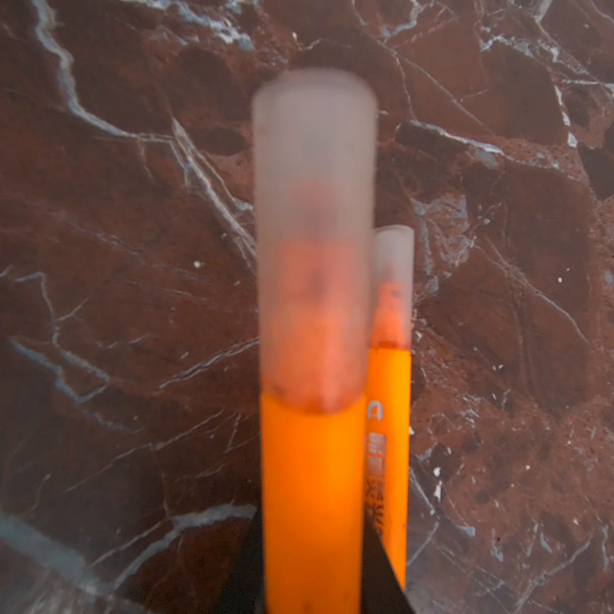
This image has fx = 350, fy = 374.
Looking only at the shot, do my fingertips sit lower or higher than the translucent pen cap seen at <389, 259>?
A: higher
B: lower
B
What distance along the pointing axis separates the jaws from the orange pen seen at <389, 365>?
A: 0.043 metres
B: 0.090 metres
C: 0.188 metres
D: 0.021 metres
D
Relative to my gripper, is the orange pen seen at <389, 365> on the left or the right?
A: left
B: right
B
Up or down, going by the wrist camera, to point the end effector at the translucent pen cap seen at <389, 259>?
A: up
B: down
A
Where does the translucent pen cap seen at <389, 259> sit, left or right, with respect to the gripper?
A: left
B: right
B
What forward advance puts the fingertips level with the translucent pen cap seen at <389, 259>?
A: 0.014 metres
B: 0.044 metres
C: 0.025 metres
B
